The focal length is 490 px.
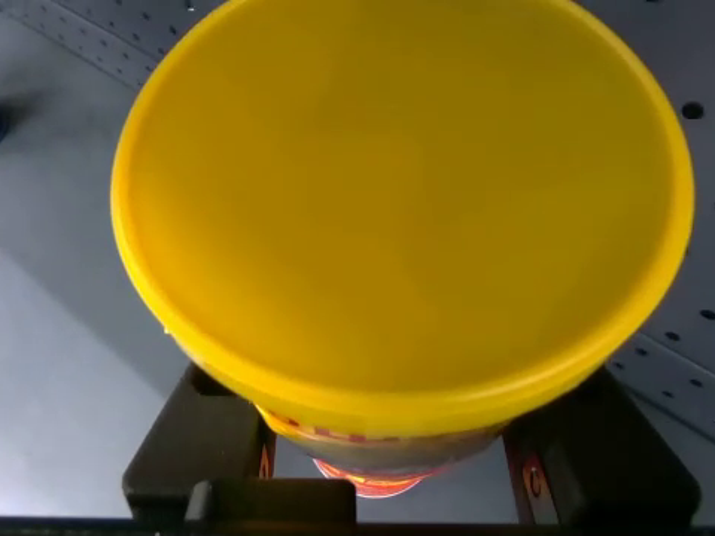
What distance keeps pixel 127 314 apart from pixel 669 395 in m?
0.302

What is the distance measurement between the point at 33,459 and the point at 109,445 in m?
0.039

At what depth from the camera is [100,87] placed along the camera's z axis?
39.5cm

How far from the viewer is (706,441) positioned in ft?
0.842

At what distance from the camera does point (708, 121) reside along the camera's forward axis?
15.6 cm

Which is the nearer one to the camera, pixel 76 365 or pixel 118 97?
pixel 76 365

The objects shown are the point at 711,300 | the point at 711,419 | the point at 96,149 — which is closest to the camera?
the point at 711,300

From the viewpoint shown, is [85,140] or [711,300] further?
[85,140]

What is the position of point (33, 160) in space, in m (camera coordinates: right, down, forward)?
(-0.240, -0.080, 0.354)

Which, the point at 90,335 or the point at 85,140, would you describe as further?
the point at 85,140

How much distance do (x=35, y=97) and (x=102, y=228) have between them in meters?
0.157

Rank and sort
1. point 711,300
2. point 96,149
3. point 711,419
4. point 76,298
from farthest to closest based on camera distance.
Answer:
point 96,149 → point 76,298 → point 711,419 → point 711,300

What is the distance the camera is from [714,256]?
0.611 feet

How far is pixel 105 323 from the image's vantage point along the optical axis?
28.9 centimetres

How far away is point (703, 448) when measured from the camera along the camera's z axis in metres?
0.255

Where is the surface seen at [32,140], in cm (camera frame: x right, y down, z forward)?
(-24.8, -9.7, 36.4)

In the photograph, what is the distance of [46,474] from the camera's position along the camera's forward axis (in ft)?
0.807

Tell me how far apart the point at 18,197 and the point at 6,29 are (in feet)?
0.693

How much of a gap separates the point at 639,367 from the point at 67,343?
12.34 inches

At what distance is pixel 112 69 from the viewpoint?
39.3 centimetres

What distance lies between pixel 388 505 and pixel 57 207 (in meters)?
0.289

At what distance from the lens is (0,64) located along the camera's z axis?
16.13 inches

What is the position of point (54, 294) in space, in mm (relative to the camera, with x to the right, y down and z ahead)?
(-190, 16, 299)
